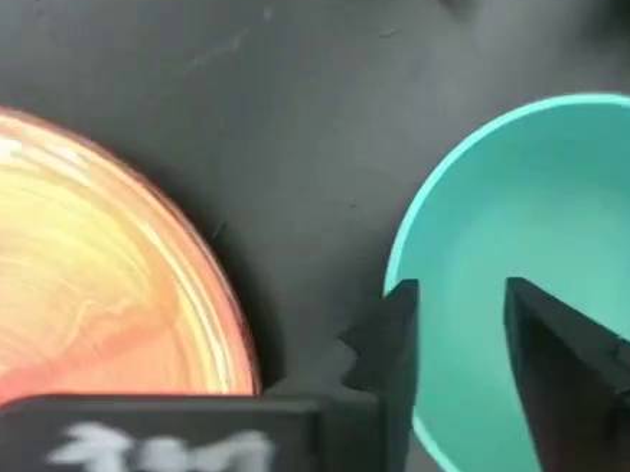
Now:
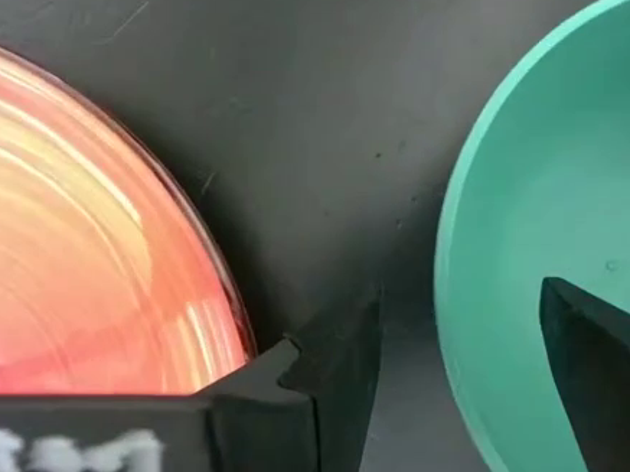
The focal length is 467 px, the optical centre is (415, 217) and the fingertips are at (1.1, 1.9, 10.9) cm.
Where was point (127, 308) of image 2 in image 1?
[152, 321]
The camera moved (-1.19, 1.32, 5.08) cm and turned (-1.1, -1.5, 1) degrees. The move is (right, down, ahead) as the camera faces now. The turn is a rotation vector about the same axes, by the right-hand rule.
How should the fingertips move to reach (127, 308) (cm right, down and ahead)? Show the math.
Same point in image 1: (152, 321)
Lens distortion: small
Corrected for the turn = (152, 321) rotated by (1.1, 1.5, -1) degrees = (171, 315)
Parallax in x = 171 - 127 = 44 px
Pixels from centre = 171 - 415 = -244 px
Depth = (focal length × move right - pixels from centre × move ahead) / parallax = (467 × (-1.19) - (-244) × 5.08) / 44 = (-555.73 - (-1239.52)) / 44 = 683.79 / 44 = 15.5 cm
Right of the camera = (x - centre x) × depth / focal length = (127 - 415) × 15.5 / 467 = -9.6 cm
Down from the camera = (y - centre y) × depth / focal length = (308 - 217) × 15.5 / 467 = 3.0 cm
Offset = (right, down, depth) - fingertips = (-9.6, 3.0, 15.5) - (1.1, 1.9, 10.9) = (-10.7, 1.1, 4.6) cm
Between the fingers? no
